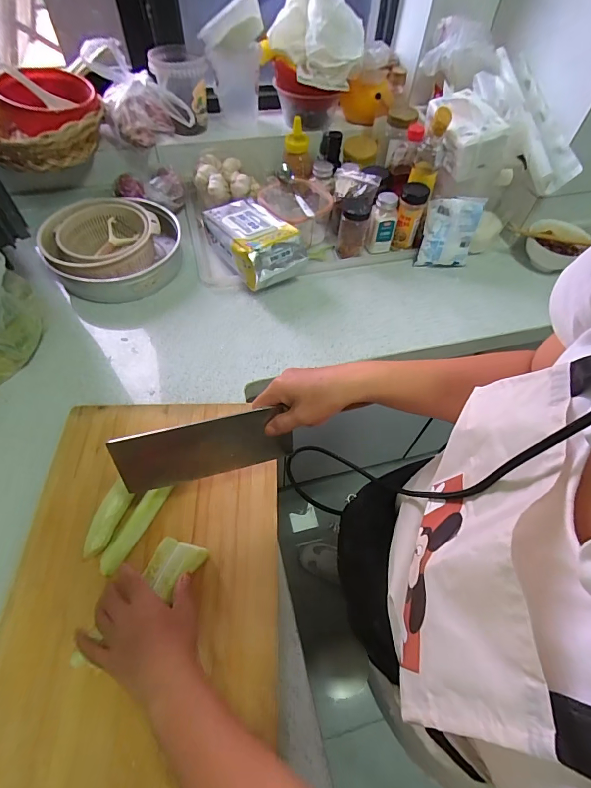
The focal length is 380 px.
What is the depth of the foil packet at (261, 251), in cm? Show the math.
Edges: (236, 201), (272, 286)
True span ~ 18.6 cm
Apparent span = sqrt((272 - 236)**2 + (286 - 201)**2) = 92 px
Distance from the camera = focal length * true span / apparent span = 380 * 18.6 / 92 = 76.8 cm
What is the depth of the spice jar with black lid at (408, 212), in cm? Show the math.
Edges: (417, 182), (401, 250)
True span ~ 14.9 cm
Apparent span = sqrt((417 - 401)**2 + (250 - 182)**2) = 70 px
Distance from the camera = focal length * true span / apparent span = 380 * 14.9 / 70 = 80.9 cm
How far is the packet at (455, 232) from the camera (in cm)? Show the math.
Edges: (458, 196), (442, 267)
True span ~ 15.1 cm
Apparent span = sqrt((458 - 442)**2 + (267 - 196)**2) = 73 px
Distance from the camera = focal length * true span / apparent span = 380 * 15.1 / 73 = 78.6 cm
